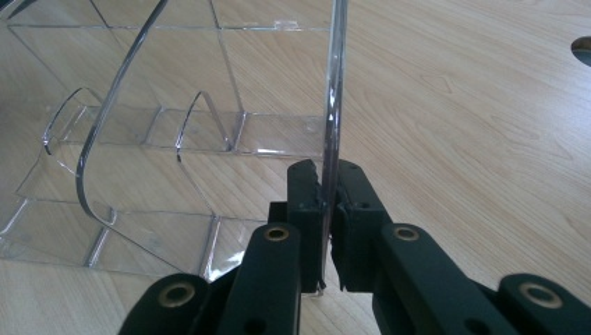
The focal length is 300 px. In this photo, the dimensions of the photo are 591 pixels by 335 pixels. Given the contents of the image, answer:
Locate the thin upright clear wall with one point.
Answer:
(329,105)

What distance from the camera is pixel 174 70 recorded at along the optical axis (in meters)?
0.30

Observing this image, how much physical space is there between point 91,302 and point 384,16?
365mm

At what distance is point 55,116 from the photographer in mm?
275

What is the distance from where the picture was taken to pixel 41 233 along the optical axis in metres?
0.22

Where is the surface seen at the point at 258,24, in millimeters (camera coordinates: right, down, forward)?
(-40, -158, 334)

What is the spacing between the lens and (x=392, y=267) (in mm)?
65

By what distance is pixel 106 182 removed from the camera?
241 mm

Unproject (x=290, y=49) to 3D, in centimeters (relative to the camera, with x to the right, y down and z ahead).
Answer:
(-0.4, -12.0, 30.8)

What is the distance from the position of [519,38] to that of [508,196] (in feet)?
0.60

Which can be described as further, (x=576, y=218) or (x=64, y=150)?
(x=64, y=150)

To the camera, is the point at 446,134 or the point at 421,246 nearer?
the point at 421,246

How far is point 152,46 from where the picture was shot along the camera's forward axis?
32.8cm

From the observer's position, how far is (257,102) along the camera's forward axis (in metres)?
0.27

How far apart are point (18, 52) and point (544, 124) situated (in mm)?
530

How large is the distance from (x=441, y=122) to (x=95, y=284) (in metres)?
0.28

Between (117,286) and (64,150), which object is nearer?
(117,286)

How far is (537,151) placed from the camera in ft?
0.75
